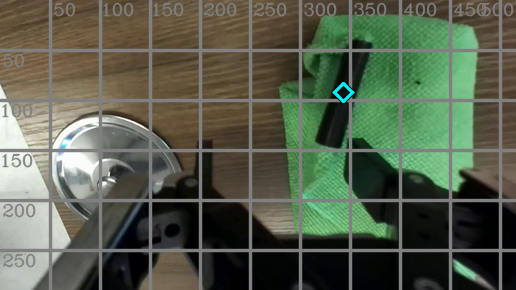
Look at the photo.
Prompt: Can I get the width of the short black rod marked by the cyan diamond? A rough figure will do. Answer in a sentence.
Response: The short black rod marked by the cyan diamond has a width of 1 centimetre.

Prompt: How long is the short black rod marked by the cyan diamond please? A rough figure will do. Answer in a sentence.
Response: Based on the photo, the length of the short black rod marked by the cyan diamond is estimated at 5 centimetres.

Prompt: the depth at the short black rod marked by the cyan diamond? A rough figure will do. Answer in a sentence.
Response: Looking through the camera, the short black rod marked by the cyan diamond is about 17 centimetres away.

